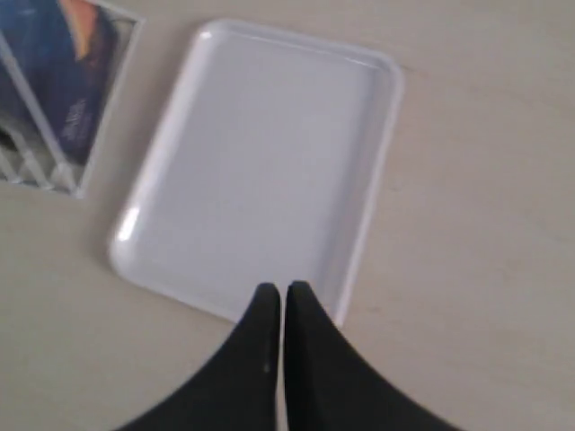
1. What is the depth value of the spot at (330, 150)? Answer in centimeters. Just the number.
38.3
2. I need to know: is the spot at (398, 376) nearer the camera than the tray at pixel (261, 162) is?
yes
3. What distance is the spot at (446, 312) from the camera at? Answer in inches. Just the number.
13.1
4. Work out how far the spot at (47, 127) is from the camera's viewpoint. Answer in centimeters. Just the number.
36.9
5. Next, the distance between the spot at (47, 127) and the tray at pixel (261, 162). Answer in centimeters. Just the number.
17.9
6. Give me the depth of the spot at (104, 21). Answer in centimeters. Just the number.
41.6
